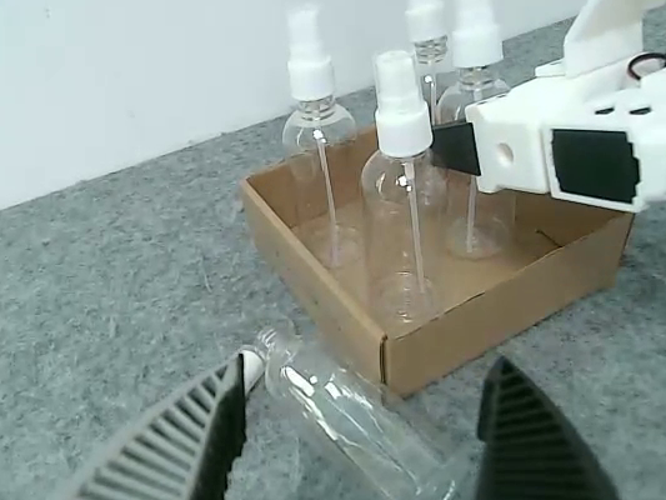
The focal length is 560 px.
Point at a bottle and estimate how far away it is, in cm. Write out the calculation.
Location: (320, 125)
Edges: (282, 138), (355, 135)
Size in the image = √((355 - 282)² + (138 - 135)²) = 73 px
Real size ≈ 3.9 cm
Depth = focal length · real size / size in the image = 560 · 3.9 / 73 = 29.9 cm
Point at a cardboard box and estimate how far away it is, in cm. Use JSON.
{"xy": [564, 256], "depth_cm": 26.5}
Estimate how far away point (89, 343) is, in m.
0.326
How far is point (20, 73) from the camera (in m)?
0.398
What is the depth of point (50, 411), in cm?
29.4
